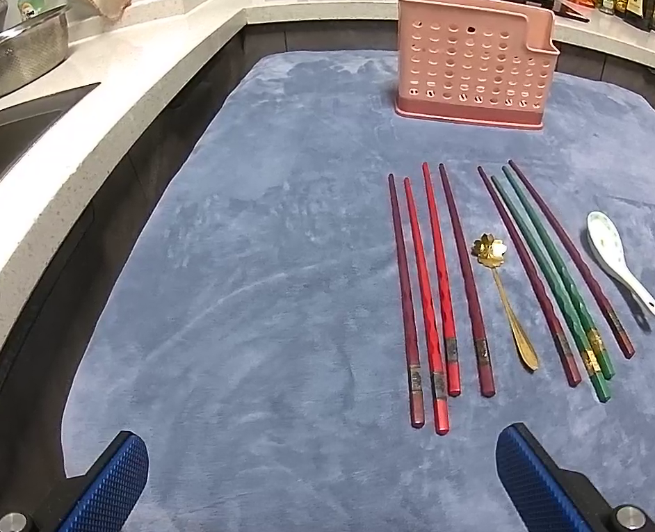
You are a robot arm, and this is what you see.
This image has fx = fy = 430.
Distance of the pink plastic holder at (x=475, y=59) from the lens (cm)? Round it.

42 centimetres

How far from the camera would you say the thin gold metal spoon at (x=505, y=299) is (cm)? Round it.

30 centimetres

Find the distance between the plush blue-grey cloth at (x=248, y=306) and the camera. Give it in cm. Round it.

31 centimetres

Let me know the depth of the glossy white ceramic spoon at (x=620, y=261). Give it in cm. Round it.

31 centimetres

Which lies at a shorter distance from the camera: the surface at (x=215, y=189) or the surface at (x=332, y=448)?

The surface at (x=332, y=448)

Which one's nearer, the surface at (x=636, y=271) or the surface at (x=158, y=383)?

The surface at (x=158, y=383)

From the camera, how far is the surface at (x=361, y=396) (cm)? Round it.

26 centimetres

